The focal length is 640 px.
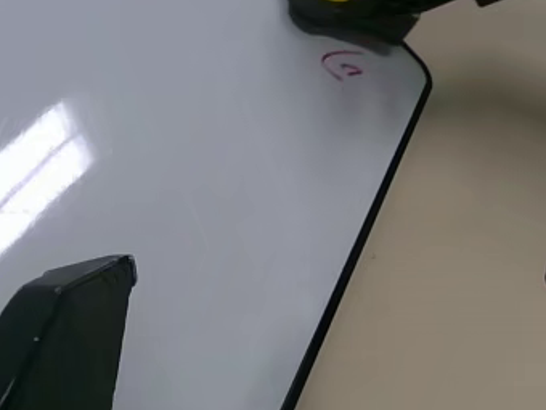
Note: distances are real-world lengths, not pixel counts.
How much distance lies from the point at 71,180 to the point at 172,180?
0.113ft

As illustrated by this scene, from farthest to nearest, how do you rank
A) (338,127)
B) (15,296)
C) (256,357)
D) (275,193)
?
(338,127) > (275,193) > (256,357) > (15,296)

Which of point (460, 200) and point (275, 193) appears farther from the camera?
point (460, 200)

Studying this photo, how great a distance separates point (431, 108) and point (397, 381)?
16.8cm

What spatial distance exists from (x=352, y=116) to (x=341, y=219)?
0.057 metres

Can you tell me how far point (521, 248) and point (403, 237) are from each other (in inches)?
1.95

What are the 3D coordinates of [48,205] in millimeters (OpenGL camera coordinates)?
(-63, 0, -180)

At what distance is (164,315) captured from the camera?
0.614 feet

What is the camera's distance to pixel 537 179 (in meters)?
0.294

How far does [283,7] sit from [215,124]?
0.290 ft

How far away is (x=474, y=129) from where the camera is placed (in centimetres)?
32.1

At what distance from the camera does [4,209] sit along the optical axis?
0.564 ft

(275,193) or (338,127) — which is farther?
(338,127)

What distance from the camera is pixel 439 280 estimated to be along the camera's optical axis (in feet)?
0.812

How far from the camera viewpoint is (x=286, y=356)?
0.674ft

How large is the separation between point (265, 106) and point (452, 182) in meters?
0.097

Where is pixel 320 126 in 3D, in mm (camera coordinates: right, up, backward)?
(20, 33, -268)

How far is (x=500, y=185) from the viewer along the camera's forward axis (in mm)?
290

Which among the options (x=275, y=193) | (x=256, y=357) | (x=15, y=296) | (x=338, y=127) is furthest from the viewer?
(x=338, y=127)

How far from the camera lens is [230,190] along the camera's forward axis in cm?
22.3

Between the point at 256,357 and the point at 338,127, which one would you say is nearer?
the point at 256,357

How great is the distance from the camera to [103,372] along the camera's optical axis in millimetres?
89

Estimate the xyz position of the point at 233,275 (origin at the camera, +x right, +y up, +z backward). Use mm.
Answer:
(-13, -23, -208)
